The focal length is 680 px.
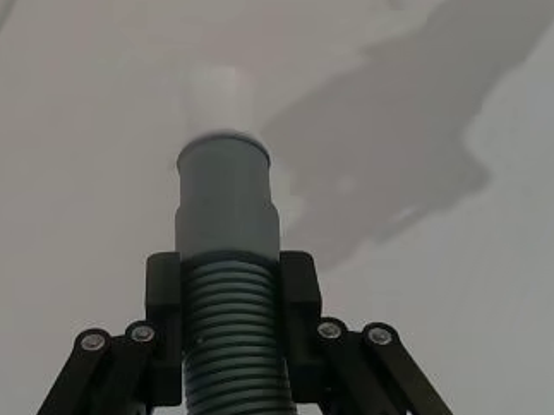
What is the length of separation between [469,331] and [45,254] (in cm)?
22.2

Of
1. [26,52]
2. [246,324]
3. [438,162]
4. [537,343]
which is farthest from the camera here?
[26,52]

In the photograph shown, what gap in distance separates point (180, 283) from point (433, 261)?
0.698ft

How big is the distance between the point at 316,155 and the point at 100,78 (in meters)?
0.175

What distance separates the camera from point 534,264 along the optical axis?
335 millimetres

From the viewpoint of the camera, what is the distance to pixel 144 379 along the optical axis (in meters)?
0.137

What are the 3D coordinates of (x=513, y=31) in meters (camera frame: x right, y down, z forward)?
(0.147, -0.110, 0.437)

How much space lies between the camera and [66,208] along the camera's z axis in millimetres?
387

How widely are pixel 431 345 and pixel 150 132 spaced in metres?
0.217

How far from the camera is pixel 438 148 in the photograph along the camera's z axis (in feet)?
1.276

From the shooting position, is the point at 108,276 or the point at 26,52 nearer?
the point at 108,276

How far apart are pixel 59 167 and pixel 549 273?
28.0cm

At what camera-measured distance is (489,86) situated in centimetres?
41.1

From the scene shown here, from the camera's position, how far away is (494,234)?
349 mm

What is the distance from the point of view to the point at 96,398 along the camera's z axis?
0.127 meters

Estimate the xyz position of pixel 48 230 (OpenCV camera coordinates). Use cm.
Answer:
(-13.1, 1.3, 37.6)

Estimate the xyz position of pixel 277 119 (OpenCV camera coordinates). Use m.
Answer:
(-0.001, -0.054, 0.417)

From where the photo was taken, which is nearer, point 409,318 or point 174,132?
point 409,318

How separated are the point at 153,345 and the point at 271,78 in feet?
1.058

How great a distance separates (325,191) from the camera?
379 millimetres

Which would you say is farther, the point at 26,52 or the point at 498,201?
the point at 26,52

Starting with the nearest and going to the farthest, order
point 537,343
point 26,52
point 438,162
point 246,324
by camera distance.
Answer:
point 246,324 < point 537,343 < point 438,162 < point 26,52

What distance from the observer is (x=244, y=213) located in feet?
0.542
